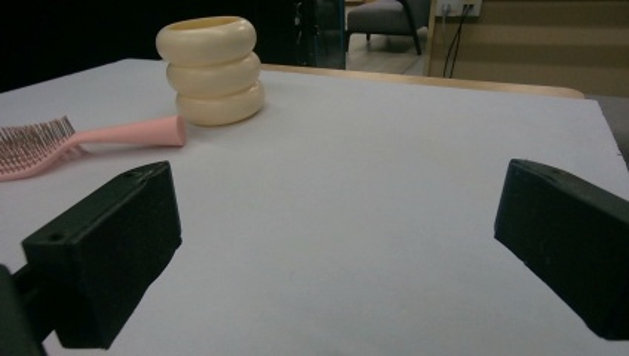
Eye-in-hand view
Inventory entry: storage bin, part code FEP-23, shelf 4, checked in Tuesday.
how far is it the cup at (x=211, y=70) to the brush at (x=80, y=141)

5.6 inches.

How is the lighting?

Rather dim, with a dark background

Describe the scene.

A pink hairbrush and a cream object shaped like three stacked rings sit on the left side of a white tabletop. Two dark gripper fingers reach in from the left and right edges. Behind the table are part of a grey chair and some cables hanging from a wall outlet.

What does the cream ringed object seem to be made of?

It seems to be made of smooth, glossy plastic or ceramic.

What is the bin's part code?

The storage bin's part code is FEP-23.

